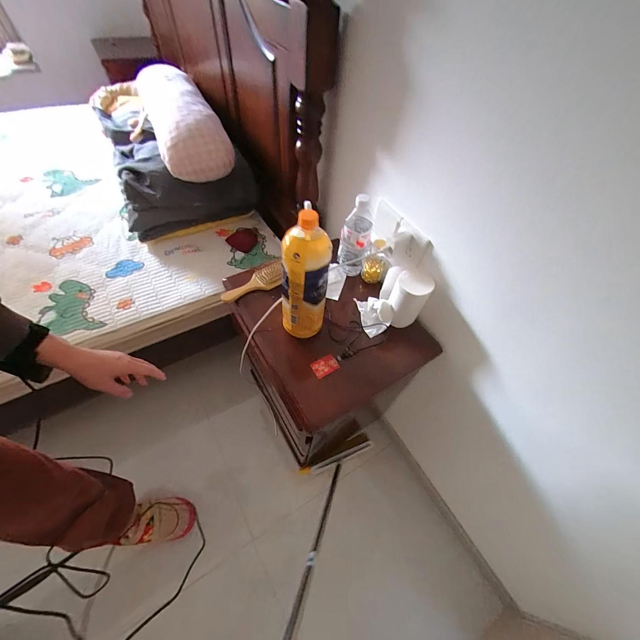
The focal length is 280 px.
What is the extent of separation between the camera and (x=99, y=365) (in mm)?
462

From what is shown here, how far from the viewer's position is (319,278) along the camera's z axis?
0.501 meters

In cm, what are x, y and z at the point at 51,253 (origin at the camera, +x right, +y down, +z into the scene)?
(-93.4, -23.2, 98.8)

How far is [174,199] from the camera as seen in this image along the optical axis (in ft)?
3.290

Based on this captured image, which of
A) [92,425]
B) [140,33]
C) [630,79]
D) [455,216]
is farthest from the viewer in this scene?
[140,33]

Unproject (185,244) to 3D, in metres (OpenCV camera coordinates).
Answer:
(-0.494, -0.279, 1.048)

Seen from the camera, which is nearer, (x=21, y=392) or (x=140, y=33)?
(x=21, y=392)

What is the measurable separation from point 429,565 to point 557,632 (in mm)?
353

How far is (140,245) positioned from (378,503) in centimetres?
132.2

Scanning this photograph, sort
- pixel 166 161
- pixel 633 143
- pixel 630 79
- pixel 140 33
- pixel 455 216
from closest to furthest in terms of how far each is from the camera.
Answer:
1. pixel 630 79
2. pixel 633 143
3. pixel 455 216
4. pixel 166 161
5. pixel 140 33

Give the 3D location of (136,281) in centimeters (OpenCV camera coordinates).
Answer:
(-60.6, -12.7, 94.1)

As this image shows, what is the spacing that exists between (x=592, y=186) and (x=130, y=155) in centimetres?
141.2

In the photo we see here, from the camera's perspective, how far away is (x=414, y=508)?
1.064 metres

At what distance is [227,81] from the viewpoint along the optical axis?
36.67 inches

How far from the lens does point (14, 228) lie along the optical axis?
3.417 feet

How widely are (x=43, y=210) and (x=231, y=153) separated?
871 millimetres

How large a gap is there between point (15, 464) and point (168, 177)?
0.867 meters

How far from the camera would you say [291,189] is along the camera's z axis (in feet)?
3.137

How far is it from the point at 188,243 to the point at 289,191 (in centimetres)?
42.1

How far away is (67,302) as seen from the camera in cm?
86.5

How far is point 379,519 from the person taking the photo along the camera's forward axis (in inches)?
43.14

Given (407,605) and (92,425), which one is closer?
(407,605)

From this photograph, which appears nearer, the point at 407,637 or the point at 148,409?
the point at 407,637
